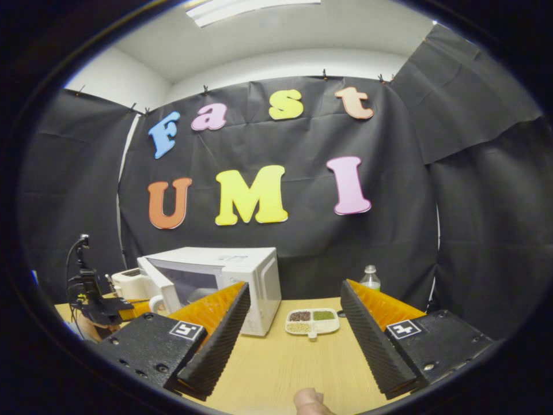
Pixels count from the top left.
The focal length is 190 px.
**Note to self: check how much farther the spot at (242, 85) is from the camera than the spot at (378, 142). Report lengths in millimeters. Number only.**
206

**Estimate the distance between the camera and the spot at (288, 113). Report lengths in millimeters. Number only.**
889

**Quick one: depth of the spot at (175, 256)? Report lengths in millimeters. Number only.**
520

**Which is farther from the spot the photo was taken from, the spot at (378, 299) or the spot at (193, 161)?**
spot at (193, 161)

